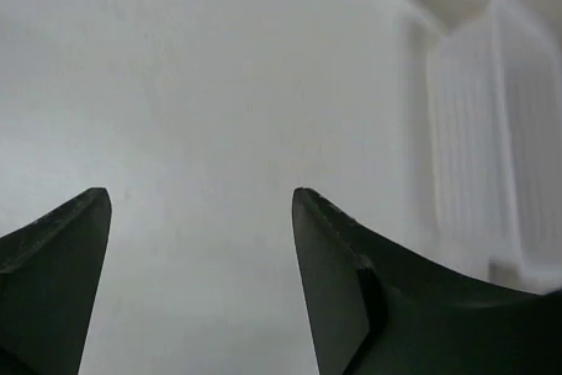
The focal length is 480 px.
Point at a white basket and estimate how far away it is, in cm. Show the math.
Position in the image: (507, 179)
Endpoints: (487, 8), (514, 264)
Apparent size = sqrt((514 - 487)^2 + (264 - 8)^2) = 257 px
Real size ≈ 30.5 cm
Depth = focal length * real size / apparent size = 480 * 30.5 / 257 = 57.0 cm
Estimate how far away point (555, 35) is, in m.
0.733
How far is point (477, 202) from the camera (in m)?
0.570
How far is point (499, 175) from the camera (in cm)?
54.7
